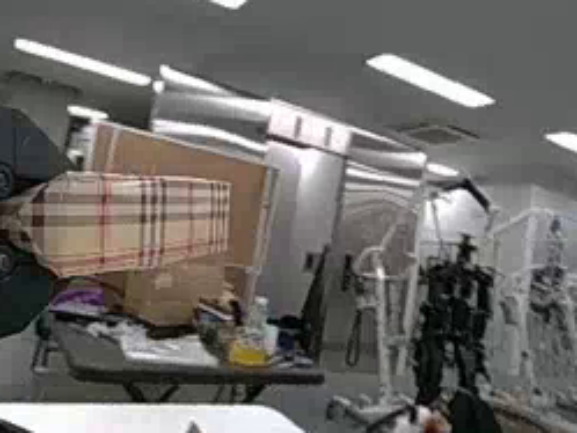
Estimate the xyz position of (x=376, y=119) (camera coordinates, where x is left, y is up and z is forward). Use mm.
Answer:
(-979, 1085, 5615)

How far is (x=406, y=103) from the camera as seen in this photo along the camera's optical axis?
4968 mm

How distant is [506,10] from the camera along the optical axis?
304.0 cm

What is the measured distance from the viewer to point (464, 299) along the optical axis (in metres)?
3.168

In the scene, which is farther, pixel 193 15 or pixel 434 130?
pixel 434 130

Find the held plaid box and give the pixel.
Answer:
[149, 221]

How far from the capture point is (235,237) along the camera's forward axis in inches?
157.07

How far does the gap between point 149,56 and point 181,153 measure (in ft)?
4.893

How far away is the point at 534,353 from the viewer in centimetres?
461.2

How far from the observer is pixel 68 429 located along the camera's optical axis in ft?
2.421

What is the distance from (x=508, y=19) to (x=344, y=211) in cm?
236.2

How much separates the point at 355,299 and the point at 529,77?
99.95 inches

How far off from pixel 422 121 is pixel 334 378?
288.3cm

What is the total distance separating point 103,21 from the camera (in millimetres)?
4007

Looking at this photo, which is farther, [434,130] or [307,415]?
[434,130]

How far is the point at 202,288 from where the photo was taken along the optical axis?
199.5cm

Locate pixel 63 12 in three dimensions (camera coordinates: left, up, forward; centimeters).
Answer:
(176.9, 160.6, 393.7)

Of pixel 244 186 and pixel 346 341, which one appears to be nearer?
pixel 244 186
